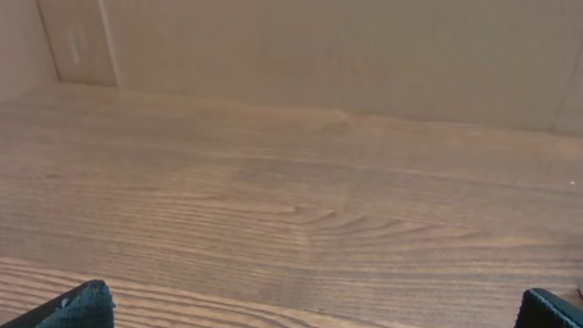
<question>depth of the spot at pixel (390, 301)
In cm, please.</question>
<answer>Around 31.1 cm.</answer>
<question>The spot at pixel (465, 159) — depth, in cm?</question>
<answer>Maybe 49.5 cm.</answer>
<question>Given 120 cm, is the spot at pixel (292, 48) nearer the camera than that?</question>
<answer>yes</answer>
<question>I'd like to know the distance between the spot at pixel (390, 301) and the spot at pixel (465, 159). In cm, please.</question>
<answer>roughly 25.6 cm</answer>
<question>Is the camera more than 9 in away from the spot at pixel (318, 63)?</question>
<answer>yes</answer>
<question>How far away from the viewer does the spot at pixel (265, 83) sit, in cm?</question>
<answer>That's 62.0 cm.</answer>
